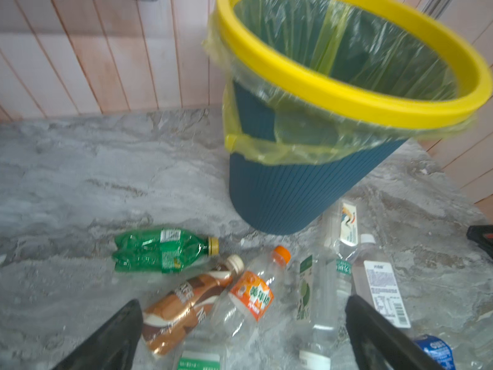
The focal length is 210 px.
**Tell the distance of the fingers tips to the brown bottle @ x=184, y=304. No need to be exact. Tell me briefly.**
The fingertips are 216 millimeters from the brown bottle @ x=184, y=304.

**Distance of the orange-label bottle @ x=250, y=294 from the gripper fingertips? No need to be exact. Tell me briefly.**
215 millimeters away.

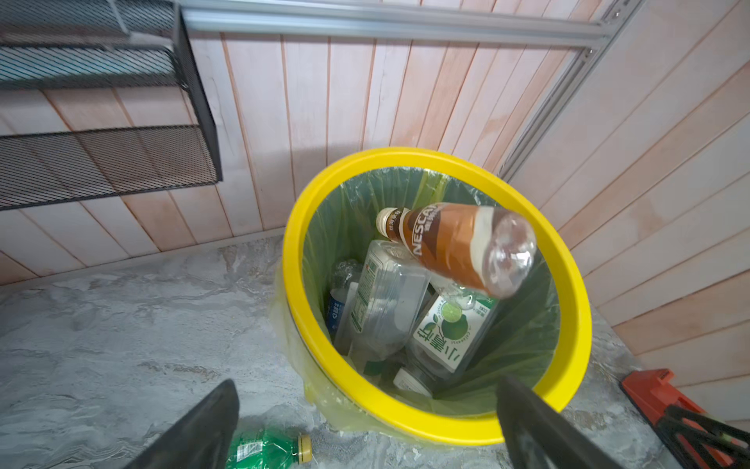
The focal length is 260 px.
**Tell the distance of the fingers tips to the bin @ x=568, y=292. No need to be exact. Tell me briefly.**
The fingertips are 239 millimeters from the bin @ x=568, y=292.

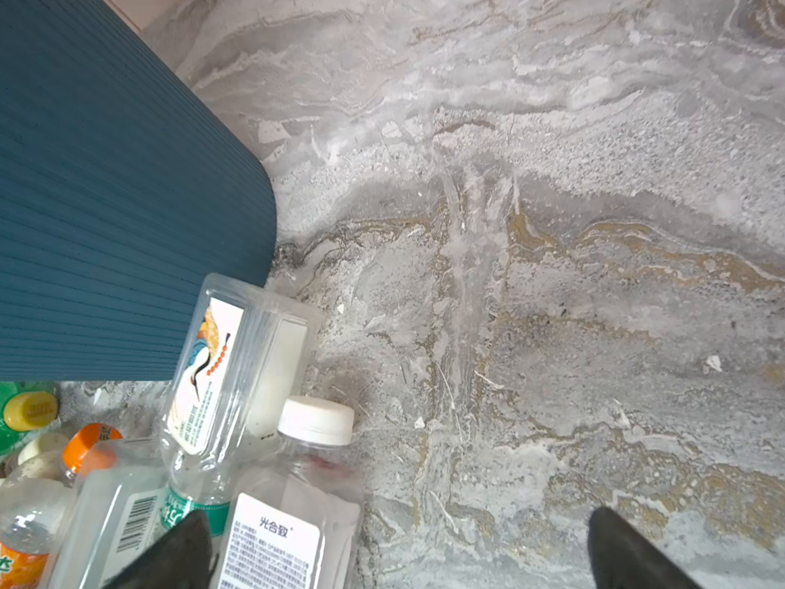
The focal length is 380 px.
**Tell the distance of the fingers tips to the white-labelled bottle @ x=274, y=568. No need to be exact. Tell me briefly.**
The fingertips are 130 millimeters from the white-labelled bottle @ x=274, y=568.

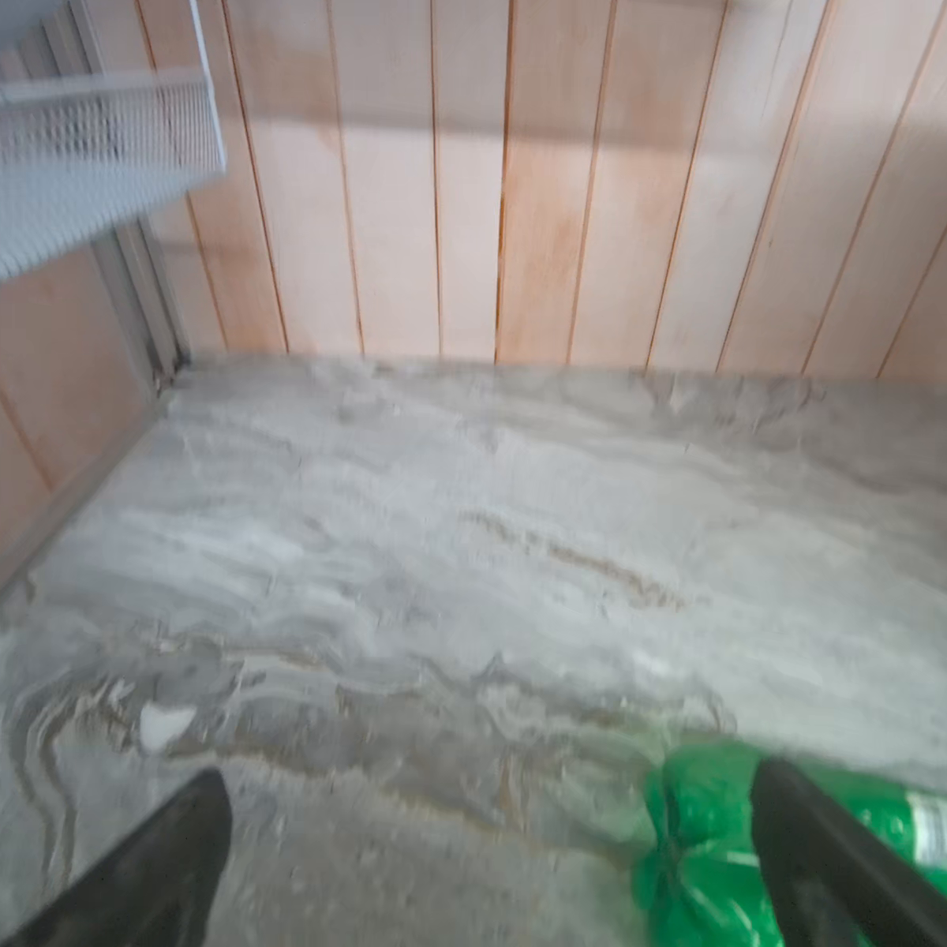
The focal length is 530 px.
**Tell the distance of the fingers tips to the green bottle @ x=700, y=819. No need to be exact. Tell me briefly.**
The fingertips are 84 millimeters from the green bottle @ x=700, y=819.

